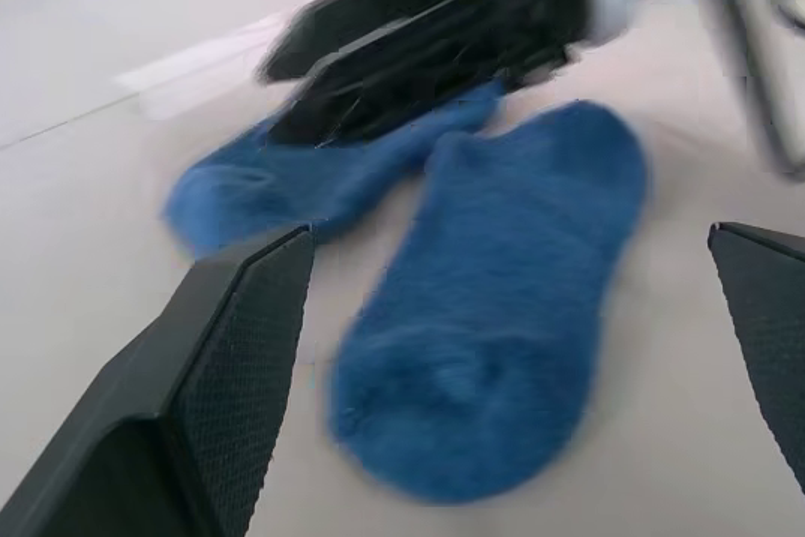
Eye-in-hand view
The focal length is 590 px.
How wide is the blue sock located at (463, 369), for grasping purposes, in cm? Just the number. 7
